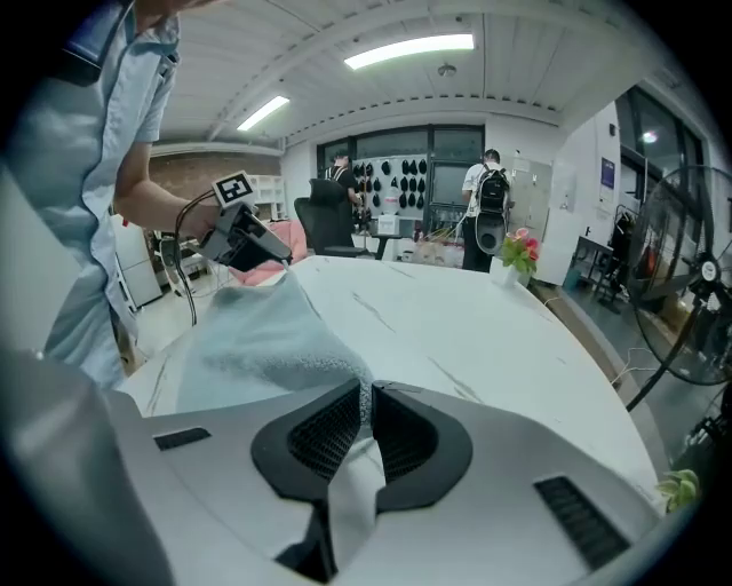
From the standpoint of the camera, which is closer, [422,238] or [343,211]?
[343,211]

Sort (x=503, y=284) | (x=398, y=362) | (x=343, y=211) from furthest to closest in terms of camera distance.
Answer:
1. (x=343, y=211)
2. (x=503, y=284)
3. (x=398, y=362)

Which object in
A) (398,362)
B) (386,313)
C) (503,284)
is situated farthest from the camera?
(503,284)

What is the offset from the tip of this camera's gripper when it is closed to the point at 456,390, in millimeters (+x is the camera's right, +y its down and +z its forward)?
(103, 48, 53)

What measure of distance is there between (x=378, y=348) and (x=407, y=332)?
0.182ft

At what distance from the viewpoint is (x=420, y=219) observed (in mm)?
3052

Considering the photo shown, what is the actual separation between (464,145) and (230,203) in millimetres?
3587

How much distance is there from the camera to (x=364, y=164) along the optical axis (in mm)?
3071

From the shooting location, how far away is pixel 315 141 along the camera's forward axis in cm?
304.8

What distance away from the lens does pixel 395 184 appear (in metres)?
2.994

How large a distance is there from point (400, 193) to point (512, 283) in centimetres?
328.0

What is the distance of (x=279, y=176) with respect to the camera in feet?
11.753

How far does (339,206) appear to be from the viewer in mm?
1258

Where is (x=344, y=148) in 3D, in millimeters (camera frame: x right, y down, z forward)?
(-488, -3244, 3099)

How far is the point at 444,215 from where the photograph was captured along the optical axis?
2792 mm

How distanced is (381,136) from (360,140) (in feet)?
1.546

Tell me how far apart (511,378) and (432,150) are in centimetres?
363.0

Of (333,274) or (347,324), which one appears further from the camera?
(333,274)

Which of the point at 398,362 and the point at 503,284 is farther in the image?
the point at 503,284

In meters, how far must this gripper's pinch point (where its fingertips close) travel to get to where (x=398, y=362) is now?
0.105

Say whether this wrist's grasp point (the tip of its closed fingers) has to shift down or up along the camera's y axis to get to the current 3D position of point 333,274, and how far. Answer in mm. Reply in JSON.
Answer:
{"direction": "up", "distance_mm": 111}

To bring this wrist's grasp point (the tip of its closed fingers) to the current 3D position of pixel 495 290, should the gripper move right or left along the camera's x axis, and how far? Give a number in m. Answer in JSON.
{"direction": "right", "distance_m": 0.338}

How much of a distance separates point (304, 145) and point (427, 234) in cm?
344.7

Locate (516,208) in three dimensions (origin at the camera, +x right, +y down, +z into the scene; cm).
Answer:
(195.3, -114.0, 170.0)

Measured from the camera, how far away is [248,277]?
122.1 cm

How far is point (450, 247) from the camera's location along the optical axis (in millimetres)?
2435

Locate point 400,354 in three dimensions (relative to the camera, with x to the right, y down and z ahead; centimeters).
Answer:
(4.2, 7.3, 20.9)
